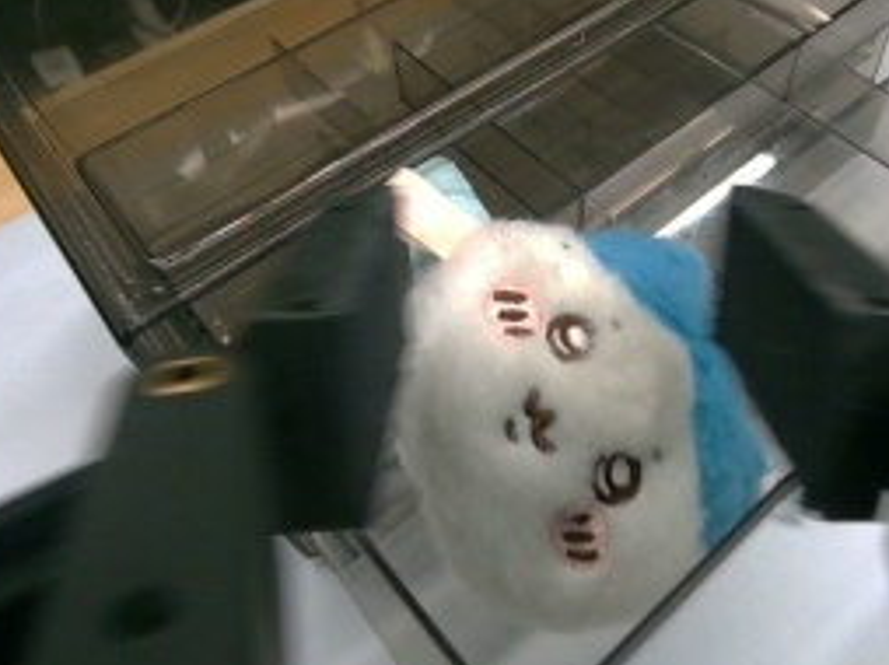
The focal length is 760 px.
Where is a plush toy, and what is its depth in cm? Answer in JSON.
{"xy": [575, 432], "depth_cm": 10.7}
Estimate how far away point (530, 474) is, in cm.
10.6
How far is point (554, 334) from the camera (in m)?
0.111
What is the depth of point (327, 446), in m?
0.081
